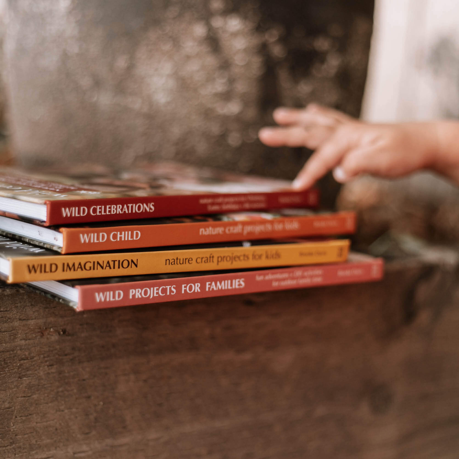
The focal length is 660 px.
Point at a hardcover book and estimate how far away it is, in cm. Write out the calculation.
Position in the image: (208, 282)
Endpoints: (29, 285), (381, 269)
Size in the image = √((381 - 29)² + (285 - 269)²) = 352 px
True size ≈ 25.3 cm
Depth = focal length · true size / size in the image = 660 · 25.3 / 352 = 47.4 cm
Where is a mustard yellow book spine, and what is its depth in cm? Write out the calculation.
Position in the image: (175, 259)
Endpoints: (10, 271), (347, 250)
Size in the image = √((347 - 10)² + (271 - 250)²) = 338 px
True size ≈ 24.1 cm
Depth = focal length · true size / size in the image = 660 · 24.1 / 338 = 47.1 cm
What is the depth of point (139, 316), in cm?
52.3
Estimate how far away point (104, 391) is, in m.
0.51
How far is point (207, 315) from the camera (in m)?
0.55
